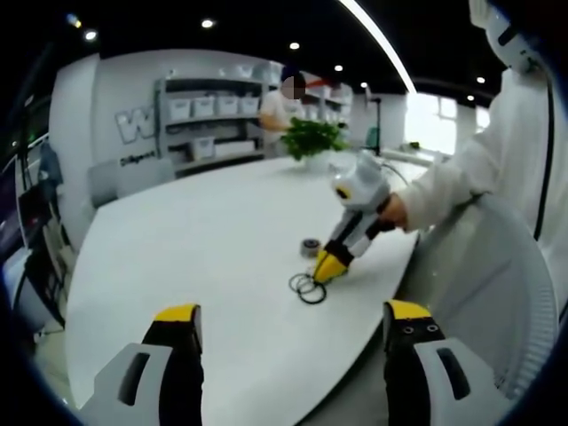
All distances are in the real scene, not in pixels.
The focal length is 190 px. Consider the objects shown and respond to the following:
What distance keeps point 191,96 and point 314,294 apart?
2914 millimetres

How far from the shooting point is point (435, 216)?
260 millimetres

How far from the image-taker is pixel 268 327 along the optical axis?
213 mm

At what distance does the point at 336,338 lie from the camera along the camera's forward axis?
7.62 inches

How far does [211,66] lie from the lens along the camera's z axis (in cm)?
207.2

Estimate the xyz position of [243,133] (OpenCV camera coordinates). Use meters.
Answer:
(-0.756, -1.422, 2.891)

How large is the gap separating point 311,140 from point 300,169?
0.21 metres

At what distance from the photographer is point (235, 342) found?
189 mm

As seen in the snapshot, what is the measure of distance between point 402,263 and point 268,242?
0.912ft

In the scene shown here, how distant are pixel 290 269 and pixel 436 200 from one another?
283 millimetres

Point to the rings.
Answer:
(310, 247)

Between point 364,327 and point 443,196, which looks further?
point 443,196

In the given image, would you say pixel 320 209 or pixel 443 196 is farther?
pixel 320 209

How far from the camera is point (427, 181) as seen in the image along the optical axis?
25.9 cm

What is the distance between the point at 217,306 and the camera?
0.783 ft

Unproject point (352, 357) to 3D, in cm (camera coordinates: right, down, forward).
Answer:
(7.4, 16.1, 16.7)

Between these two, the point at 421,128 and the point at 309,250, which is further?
the point at 421,128

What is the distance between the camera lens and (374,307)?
0.759ft
